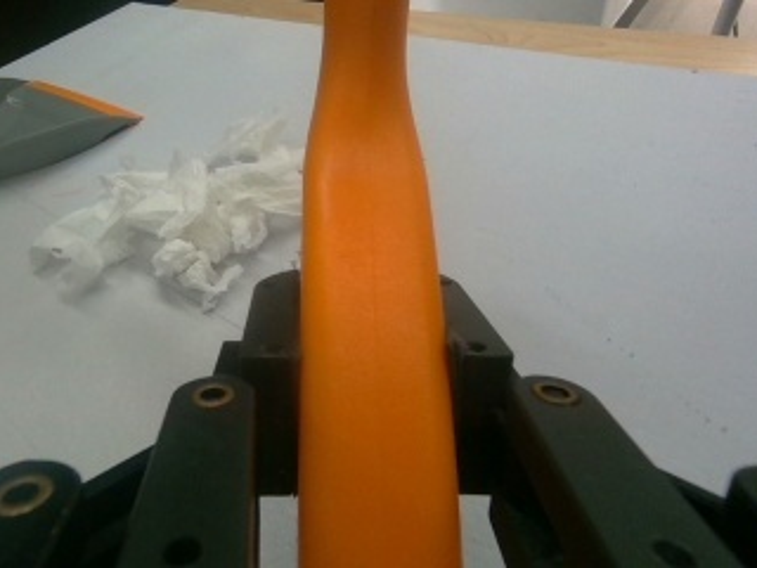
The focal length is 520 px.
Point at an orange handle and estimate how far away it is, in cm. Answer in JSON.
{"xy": [379, 469], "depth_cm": 6.9}
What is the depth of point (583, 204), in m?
0.250
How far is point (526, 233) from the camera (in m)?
0.244
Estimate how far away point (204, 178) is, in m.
0.259
